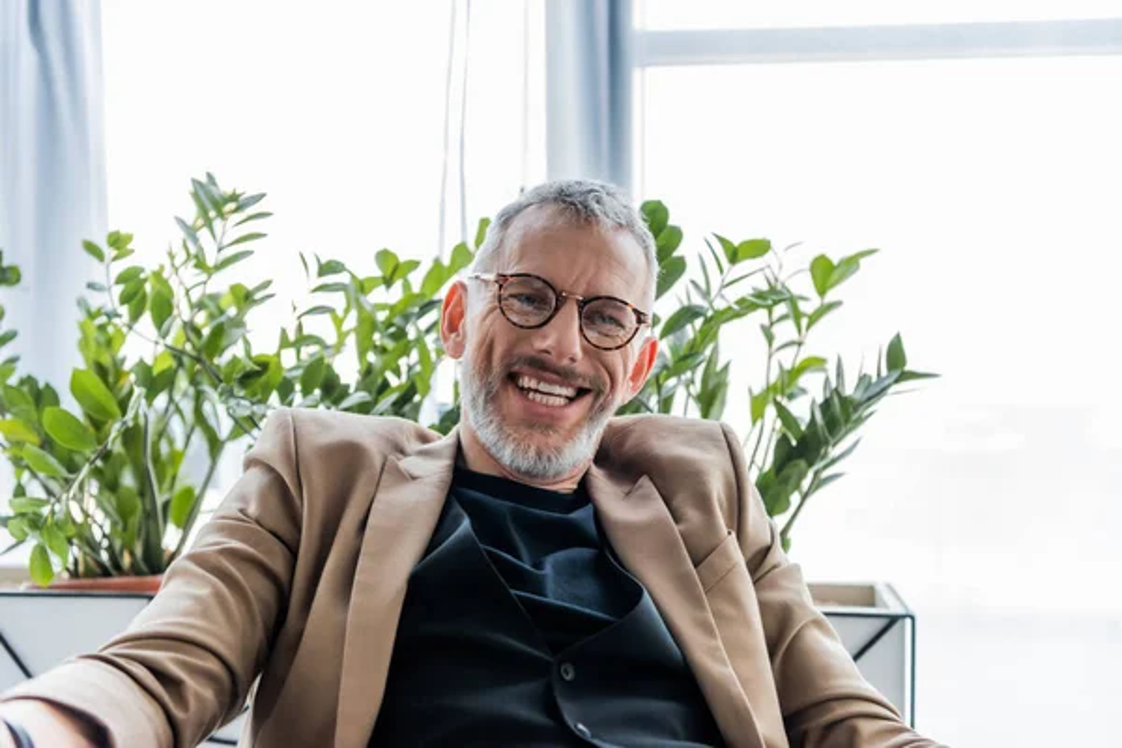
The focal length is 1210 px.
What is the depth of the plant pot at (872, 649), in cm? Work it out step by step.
Opposite edges: (818, 581), (914, 726)
Real size ≈ 28.4 cm
Size in pixels = √((914 − 818)² + (726 − 581)²) = 174 px
Distance from the camera = focal length × real size / size in pixels = 1210 × 28.4 / 174 = 197.5 cm
